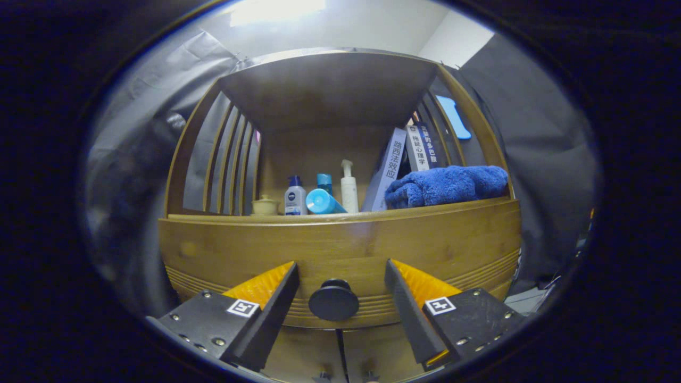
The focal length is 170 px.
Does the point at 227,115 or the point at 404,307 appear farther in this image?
the point at 227,115

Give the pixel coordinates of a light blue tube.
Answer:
(323, 202)

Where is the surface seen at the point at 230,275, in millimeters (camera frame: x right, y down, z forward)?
(-131, 102, 150)

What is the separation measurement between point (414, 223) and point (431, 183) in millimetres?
61

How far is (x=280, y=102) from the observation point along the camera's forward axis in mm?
426

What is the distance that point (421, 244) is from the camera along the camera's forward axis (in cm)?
16.2

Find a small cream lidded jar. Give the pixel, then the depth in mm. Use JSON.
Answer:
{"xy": [264, 205], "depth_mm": 422}

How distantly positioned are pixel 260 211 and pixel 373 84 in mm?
503

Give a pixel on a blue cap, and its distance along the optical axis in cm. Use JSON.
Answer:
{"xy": [295, 181], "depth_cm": 45.5}

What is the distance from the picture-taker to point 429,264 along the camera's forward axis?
15.8 centimetres

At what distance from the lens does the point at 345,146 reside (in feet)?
1.81

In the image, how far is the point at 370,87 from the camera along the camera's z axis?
0.39 m

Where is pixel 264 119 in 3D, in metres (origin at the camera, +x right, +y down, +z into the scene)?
(-0.271, -0.311, 0.495)

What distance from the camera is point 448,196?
0.18 m

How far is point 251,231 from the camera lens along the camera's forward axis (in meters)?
0.16

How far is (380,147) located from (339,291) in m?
0.53

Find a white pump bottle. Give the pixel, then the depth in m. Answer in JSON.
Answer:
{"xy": [349, 189], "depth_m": 0.468}

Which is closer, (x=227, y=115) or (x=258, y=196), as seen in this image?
(x=227, y=115)

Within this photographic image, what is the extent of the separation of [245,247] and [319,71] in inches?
18.15

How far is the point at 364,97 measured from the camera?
1.430 feet

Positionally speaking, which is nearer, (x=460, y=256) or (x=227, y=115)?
(x=460, y=256)

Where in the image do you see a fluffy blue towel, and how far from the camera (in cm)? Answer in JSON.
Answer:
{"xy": [446, 185], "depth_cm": 17.6}
